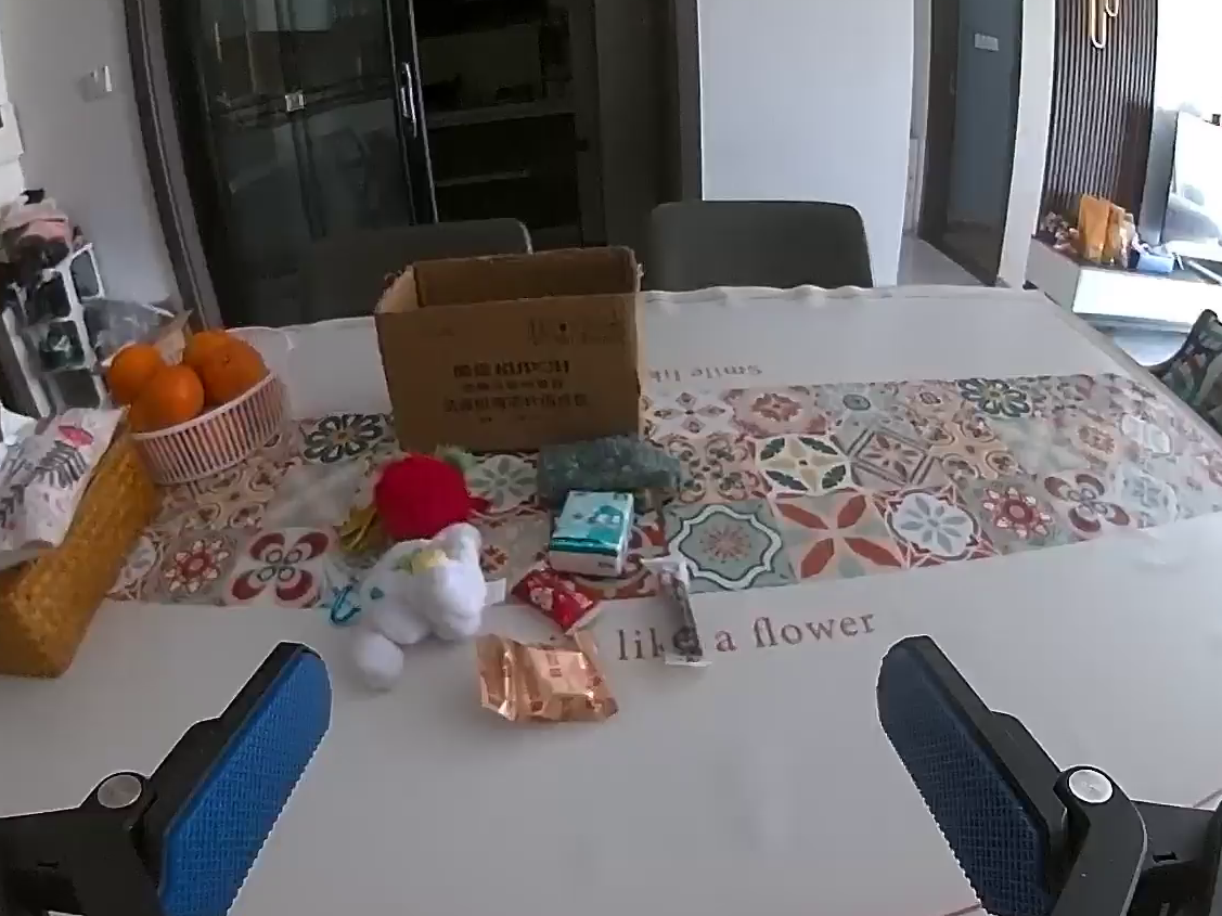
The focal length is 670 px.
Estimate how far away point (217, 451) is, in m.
0.62
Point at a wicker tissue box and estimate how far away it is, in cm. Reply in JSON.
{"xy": [41, 604], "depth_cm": 39.0}
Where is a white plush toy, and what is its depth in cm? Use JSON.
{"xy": [427, 584], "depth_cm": 41.6}
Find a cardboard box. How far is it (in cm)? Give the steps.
Position in the image: (512, 349)
Opposite edges: (384, 363), (639, 342)
Span in pixels = √((639 - 384)² + (363 - 342)²) = 256 px
Real span ≈ 22.7 cm
Depth = focal length · real span / span in pixels = 670 · 22.7 / 256 = 59.4 cm
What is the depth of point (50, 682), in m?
0.40
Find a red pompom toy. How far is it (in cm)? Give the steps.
Position in the image: (421, 495)
Opposite edges: (380, 516), (462, 475)
Span in pixels = √((462 - 380)² + (516 - 475)²) = 92 px
Real span ≈ 7.4 cm
Depth = focal length · real span / span in pixels = 670 · 7.4 / 92 = 53.9 cm
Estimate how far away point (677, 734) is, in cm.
37.9
